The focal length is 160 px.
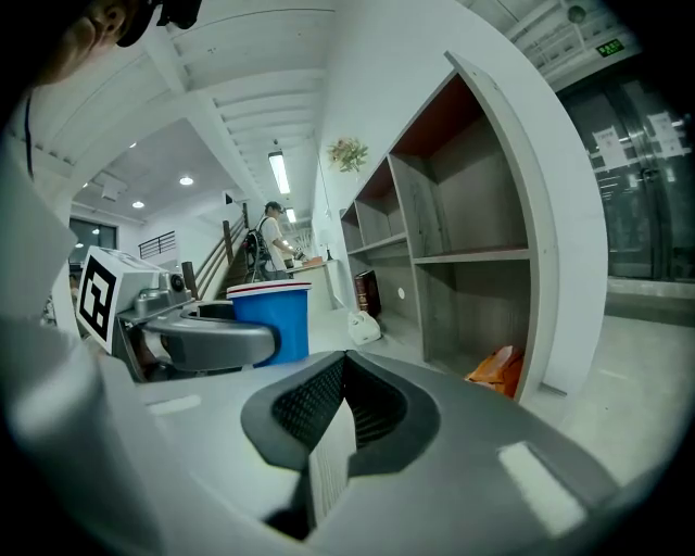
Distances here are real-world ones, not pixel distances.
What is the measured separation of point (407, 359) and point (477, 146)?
56.3cm

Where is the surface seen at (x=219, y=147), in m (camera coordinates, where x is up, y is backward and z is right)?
(1.571, -1.387, -1.569)

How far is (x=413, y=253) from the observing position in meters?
0.371

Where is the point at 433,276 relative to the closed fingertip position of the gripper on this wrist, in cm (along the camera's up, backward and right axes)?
(5.0, -28.1, 22.4)

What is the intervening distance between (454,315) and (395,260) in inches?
13.71

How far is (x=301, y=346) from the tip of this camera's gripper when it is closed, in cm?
3.6

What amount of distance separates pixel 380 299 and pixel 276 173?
237.9 cm

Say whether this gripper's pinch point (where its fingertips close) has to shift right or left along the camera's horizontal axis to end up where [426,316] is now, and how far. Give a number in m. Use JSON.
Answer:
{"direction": "right", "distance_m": 0.205}

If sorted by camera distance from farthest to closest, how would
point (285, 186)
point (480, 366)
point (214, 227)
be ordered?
point (214, 227) → point (285, 186) → point (480, 366)

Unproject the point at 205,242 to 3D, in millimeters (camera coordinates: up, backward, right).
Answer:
(746, -3031, -3260)

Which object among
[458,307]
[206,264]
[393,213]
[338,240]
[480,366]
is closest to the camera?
[480,366]

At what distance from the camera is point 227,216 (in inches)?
151.56

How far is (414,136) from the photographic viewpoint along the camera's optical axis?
287 mm

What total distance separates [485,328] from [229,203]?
5.384 m

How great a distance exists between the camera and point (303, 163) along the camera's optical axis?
2.441 meters

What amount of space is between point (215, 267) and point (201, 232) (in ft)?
2.829

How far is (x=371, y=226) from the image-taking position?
67.5 cm

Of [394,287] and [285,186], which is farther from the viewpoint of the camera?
[285,186]

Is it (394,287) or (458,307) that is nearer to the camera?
(458,307)

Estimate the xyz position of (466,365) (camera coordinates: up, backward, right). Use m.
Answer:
(-0.229, -0.332, 0.300)

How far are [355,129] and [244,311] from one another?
101.9 centimetres

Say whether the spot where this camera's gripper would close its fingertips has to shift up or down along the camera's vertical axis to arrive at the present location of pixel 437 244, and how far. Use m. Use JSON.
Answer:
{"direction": "up", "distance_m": 0.131}

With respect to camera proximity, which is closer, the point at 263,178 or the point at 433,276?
the point at 433,276

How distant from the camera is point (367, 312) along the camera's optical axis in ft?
2.447

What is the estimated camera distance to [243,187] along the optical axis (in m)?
2.439

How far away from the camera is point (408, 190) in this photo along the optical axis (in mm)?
365

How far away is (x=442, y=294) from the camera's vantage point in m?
0.397
